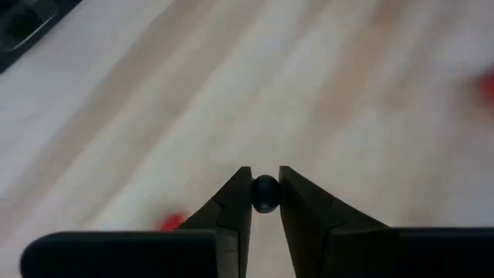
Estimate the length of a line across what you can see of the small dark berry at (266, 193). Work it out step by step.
True size ≈ 1.5 cm
Edges: (265, 213), (268, 175)
Size in the image = √((268 - 265)² + (213 - 175)²) = 38 px
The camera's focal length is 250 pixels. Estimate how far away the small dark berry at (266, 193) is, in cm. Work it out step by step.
Depth = focal length · true size / size in the image = 250 · 1.5 / 38 = 9.9 cm
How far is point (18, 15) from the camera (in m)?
0.19
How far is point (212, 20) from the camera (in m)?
0.25
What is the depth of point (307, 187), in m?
0.08
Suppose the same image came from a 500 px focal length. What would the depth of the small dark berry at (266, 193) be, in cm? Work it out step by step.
Depth = focal length · true size / size in the image = 500 · 1.5 / 38 = 19.7 cm
